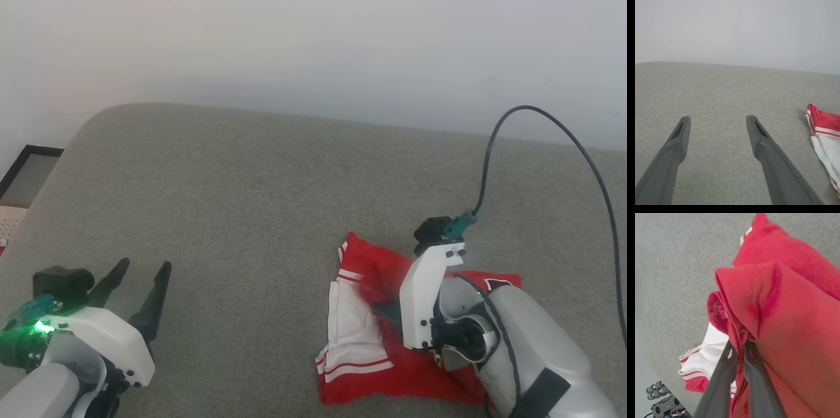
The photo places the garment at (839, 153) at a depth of 25.4 centimetres.
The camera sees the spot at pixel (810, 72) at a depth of 46.8 centimetres.
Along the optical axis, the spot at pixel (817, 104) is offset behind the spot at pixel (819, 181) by 11.7 centimetres.
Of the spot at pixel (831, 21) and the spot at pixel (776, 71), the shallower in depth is the spot at pixel (776, 71).
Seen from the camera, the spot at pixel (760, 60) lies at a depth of 63.6 centimetres.
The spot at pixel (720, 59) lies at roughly 60.1 centimetres from the camera.
